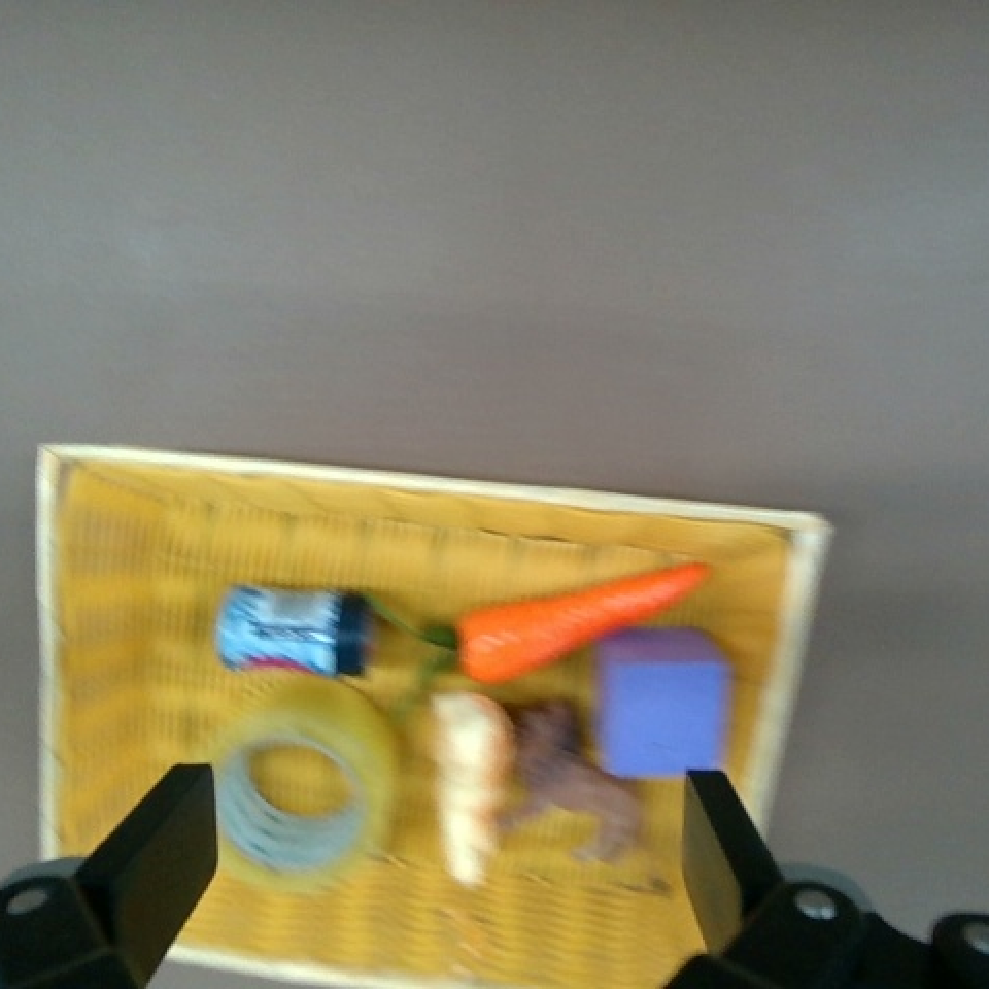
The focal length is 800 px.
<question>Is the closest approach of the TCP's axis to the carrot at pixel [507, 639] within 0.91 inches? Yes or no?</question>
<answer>No.</answer>
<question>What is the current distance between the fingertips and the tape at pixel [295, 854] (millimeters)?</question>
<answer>Something like 351 millimeters.</answer>
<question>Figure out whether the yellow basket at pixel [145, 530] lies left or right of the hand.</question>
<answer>Left!</answer>
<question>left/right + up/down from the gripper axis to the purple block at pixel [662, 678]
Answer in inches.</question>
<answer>The sideways and vertical offset from the gripper's axis to the purple block at pixel [662, 678] is 3.6 inches right and 2.5 inches down.</answer>
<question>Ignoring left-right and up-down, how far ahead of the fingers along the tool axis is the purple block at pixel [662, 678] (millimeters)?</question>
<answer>The purple block at pixel [662, 678] is 243 millimeters ahead.</answer>
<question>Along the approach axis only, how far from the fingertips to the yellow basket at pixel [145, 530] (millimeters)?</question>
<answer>292 millimeters ahead.</answer>
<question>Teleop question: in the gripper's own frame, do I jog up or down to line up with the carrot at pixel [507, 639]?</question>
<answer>In the gripper's frame, pointing straight at the carrot at pixel [507, 639] requires the gripper to move down.</answer>
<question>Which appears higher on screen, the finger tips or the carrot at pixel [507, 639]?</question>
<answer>In the frame, the carrot at pixel [507, 639] appears higher than the finger tips.</answer>
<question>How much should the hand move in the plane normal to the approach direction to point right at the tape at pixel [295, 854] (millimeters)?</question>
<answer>To line the gripper up with the tape at pixel [295, 854] in its own frame, it should move 111 millimeters left and 181 millimeters down.</answer>
